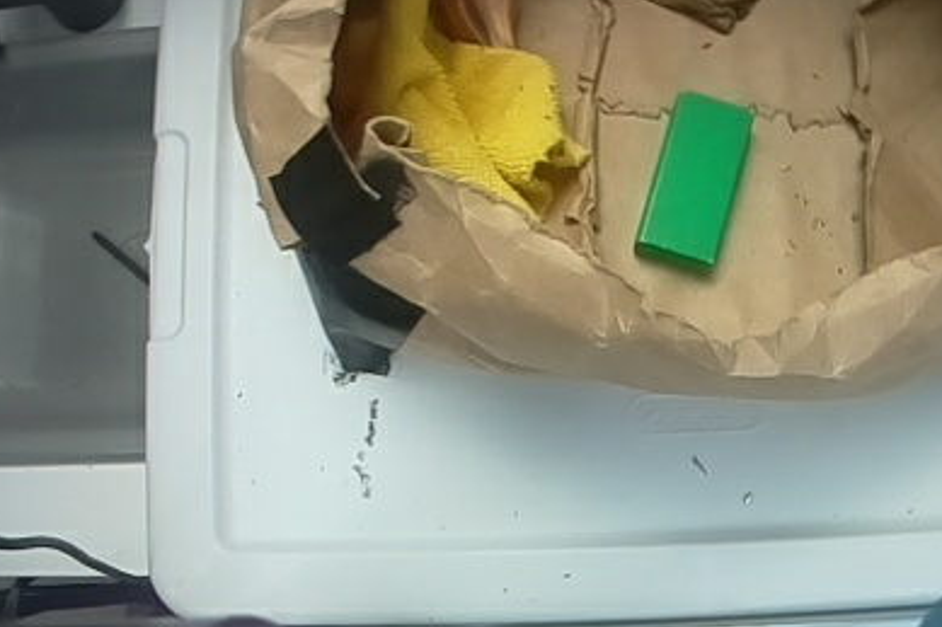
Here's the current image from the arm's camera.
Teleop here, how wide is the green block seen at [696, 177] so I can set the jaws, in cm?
3.1 cm

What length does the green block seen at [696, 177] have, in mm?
62 mm

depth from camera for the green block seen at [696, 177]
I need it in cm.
28.7 cm

